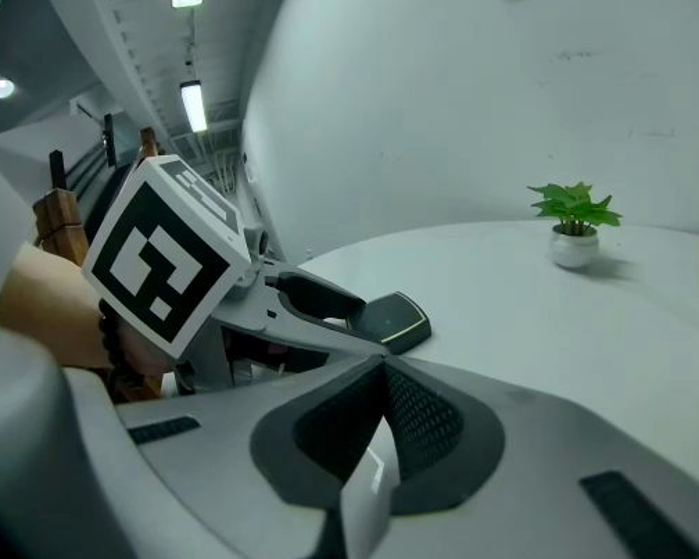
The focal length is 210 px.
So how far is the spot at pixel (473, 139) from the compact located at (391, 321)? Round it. 48 cm
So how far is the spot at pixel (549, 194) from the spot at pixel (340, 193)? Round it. 98 cm
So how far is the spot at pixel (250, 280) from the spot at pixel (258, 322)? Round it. 3 cm
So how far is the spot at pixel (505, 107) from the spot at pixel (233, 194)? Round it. 530 cm
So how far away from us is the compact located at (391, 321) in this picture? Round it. 18 cm
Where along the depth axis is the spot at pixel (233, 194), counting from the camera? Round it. 438 cm
